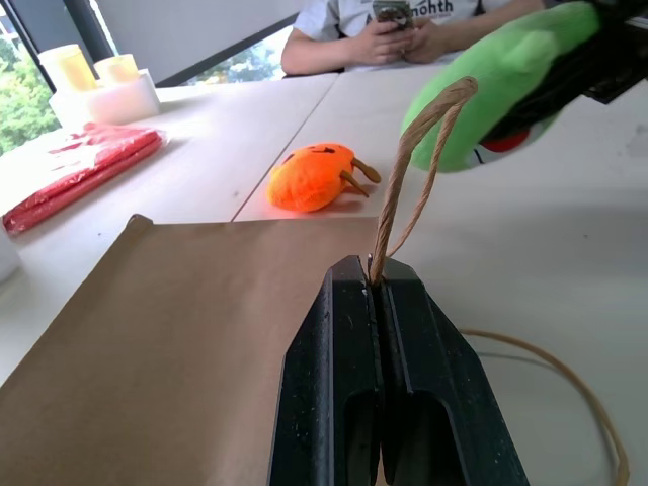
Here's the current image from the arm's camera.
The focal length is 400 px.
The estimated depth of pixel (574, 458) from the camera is 0.17 m.
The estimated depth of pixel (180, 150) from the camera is 0.51 m.
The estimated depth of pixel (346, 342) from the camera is 0.06 m.
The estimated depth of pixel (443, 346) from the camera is 0.06 m.
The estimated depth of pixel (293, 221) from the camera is 0.31 m.
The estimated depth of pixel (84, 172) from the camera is 0.44 m.
